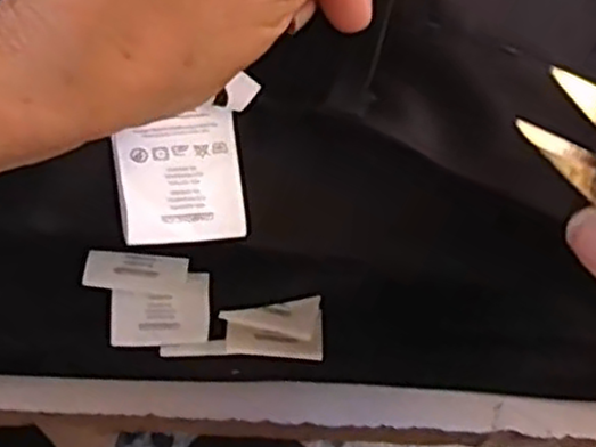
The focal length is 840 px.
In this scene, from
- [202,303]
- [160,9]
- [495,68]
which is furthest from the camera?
[202,303]

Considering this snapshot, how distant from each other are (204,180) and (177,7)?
0.07 meters

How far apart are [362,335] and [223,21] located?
0.17 metres

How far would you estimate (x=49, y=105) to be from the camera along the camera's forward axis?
191mm

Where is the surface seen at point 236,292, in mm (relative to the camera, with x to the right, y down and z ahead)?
(-23, 25, 309)

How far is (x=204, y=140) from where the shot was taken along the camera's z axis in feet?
0.82

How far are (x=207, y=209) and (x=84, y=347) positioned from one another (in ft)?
0.43

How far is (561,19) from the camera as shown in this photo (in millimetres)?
247

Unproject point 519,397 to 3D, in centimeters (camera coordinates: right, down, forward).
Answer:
(9.3, 7.3, 34.9)

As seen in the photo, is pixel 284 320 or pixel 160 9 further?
pixel 284 320

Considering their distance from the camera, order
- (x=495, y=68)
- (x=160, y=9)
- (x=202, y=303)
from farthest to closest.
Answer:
(x=202, y=303) → (x=495, y=68) → (x=160, y=9)

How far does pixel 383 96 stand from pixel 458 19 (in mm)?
32

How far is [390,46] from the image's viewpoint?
9.37 inches

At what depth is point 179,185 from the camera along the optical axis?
24.6 centimetres

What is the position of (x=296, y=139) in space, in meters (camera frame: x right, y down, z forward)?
(0.000, -0.025, 0.248)

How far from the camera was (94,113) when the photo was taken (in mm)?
195

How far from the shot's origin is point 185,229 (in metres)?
0.25

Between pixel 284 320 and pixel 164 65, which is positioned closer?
pixel 164 65

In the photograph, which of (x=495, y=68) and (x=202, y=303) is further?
(x=202, y=303)

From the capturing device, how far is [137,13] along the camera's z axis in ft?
0.61

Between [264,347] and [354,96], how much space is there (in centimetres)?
10.9

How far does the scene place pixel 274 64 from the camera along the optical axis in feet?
0.80

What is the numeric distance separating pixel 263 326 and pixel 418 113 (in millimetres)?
110
